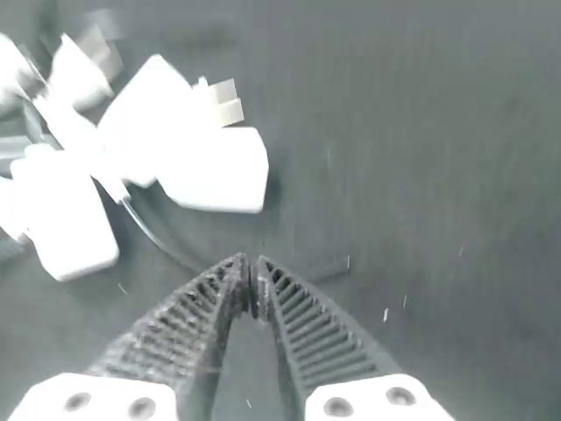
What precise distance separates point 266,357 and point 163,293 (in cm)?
5.6

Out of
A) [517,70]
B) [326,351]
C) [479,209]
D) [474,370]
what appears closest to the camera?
[326,351]

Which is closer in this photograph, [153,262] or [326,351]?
[326,351]

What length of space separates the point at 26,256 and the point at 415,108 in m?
0.210

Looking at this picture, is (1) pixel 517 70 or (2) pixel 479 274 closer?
(2) pixel 479 274

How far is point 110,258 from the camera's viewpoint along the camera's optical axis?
179 mm

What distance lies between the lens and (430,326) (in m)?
0.184

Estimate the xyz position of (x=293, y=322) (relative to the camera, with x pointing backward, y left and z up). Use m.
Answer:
(-0.097, -0.004, -0.029)

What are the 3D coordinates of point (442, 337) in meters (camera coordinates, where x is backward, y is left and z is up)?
(-0.183, -0.076, -0.061)

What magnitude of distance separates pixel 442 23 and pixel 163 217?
19.3 centimetres

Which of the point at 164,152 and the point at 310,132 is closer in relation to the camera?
the point at 164,152

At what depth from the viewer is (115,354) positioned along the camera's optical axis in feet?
0.277

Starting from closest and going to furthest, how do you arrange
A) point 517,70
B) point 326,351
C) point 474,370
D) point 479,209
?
point 326,351 < point 474,370 < point 479,209 < point 517,70

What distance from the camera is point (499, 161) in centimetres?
20.8

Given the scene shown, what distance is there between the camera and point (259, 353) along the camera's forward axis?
179 mm

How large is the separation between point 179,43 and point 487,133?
0.580 ft

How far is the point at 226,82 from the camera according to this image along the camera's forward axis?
219 mm

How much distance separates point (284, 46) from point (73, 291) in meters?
0.169

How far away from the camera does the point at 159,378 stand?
0.079 m

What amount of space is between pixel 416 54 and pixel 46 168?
0.202 meters

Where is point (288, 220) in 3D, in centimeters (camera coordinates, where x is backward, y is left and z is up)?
(-19.8, -0.7, -0.8)

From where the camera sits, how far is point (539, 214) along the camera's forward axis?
20.0 centimetres

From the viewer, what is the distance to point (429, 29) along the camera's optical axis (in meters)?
0.233
